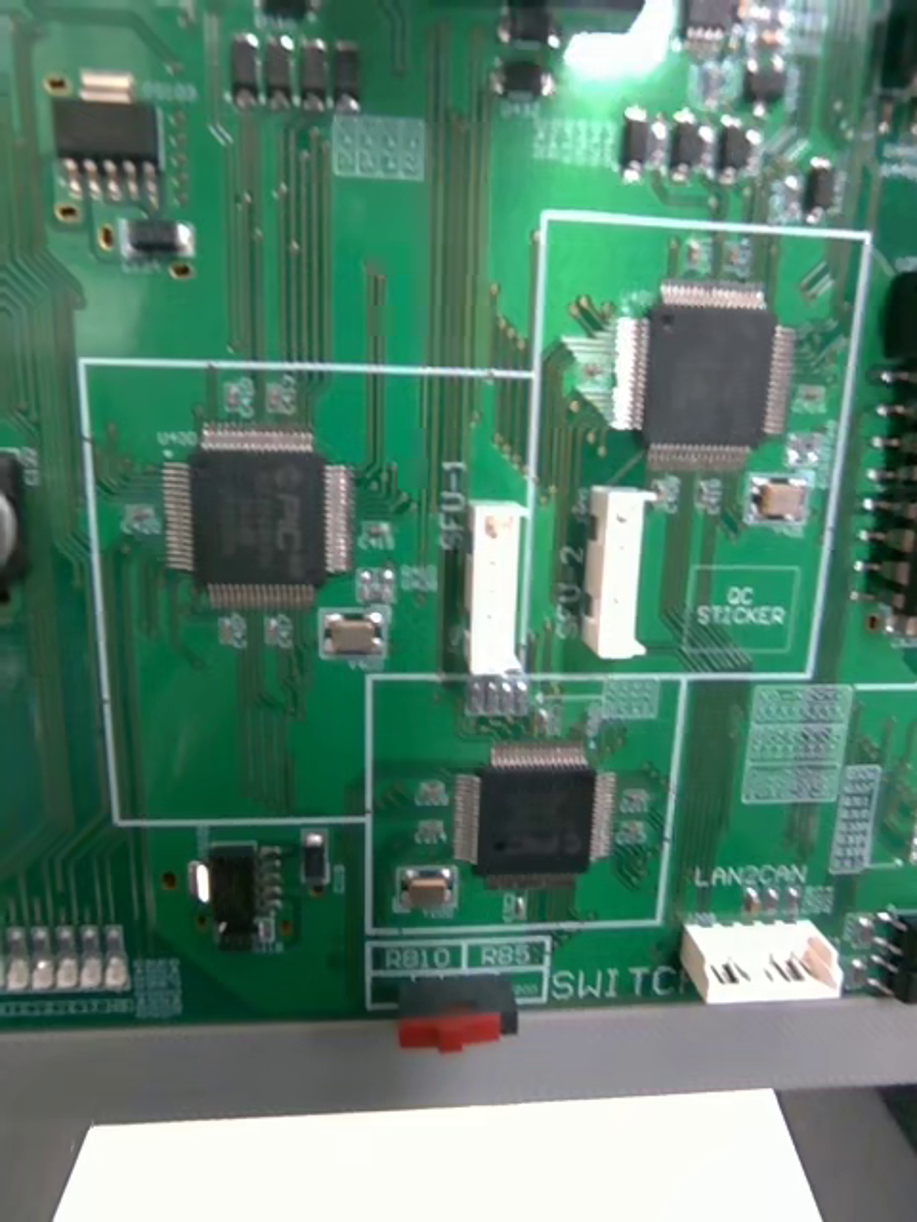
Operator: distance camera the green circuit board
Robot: About 5.6 cm
